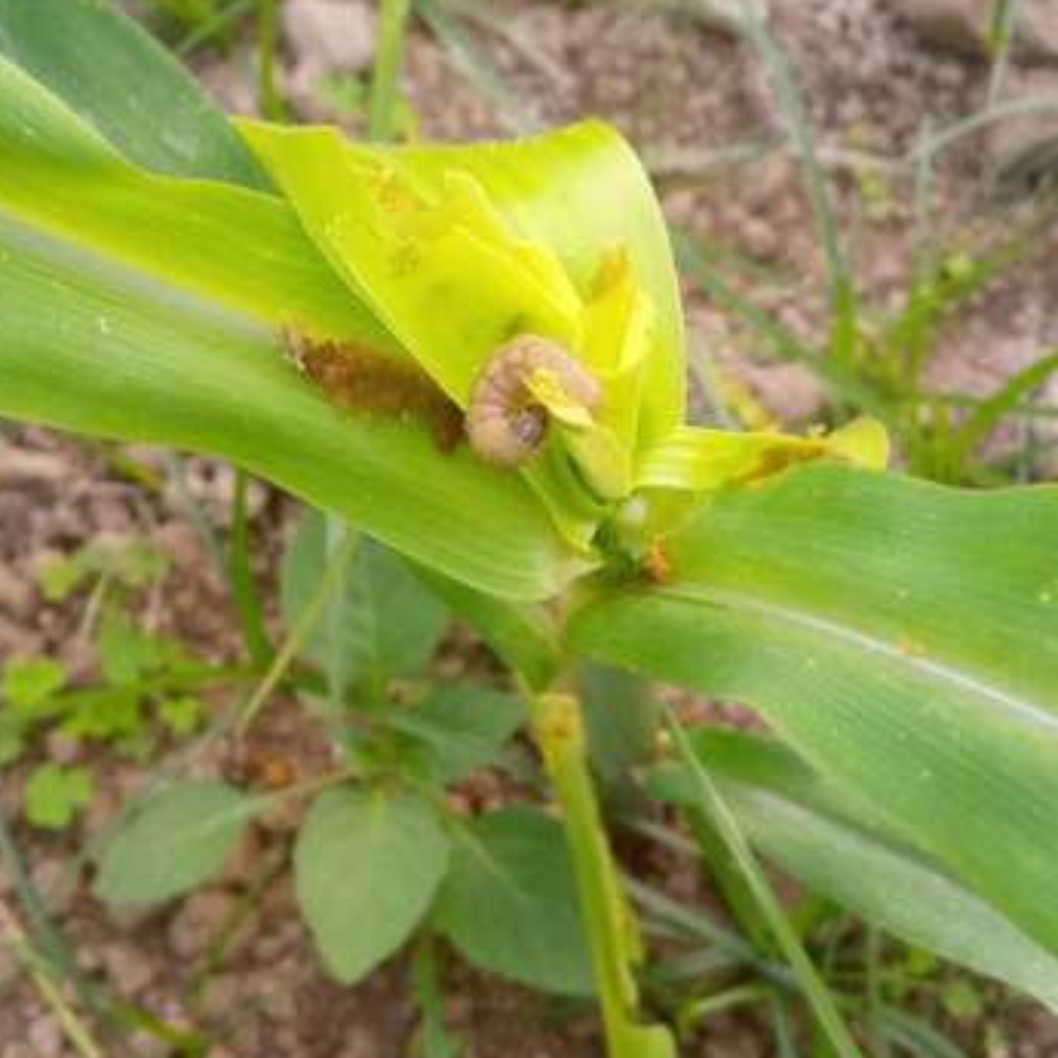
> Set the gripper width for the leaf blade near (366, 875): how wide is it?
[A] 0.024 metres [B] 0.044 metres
[A] 0.024 metres
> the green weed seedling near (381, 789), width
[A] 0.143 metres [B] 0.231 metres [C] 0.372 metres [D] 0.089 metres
[D] 0.089 metres
